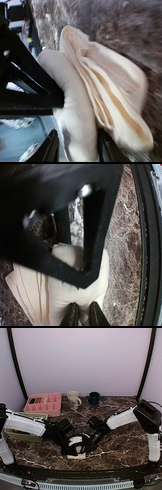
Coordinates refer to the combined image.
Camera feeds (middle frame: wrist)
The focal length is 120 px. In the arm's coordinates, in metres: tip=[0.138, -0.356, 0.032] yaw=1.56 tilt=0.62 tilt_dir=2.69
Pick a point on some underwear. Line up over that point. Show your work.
Underwear: at (74, 297)
Spot straight below the gripper: (77, 298)
Offset right in the picture ≈ -0.010 m
Offset up in the picture ≈ 0.012 m
Picture right, in the arm's axes = (cos(yaw), sin(yaw)) = (cos(1.56), sin(1.56)) = (0.011, 1.000)
Picture up, in the arm's axes = (-sin(yaw), cos(yaw)) = (-1.000, 0.011)
Move = offset right × picture right + offset up × picture up = -0.010 × (0.011, 1.000) + 0.012 × (-1.000, 0.011) = (-0.012, -0.010) m
New position = tip + move = (0.138, -0.356) + (-0.012, -0.010) = (0.126, -0.366) m
Distance to move = √((-0.012)² + (-0.010)²) = 0.016 m
Lined up to begin with (within 0.02 m)? 0.016 < 0.02, so yes
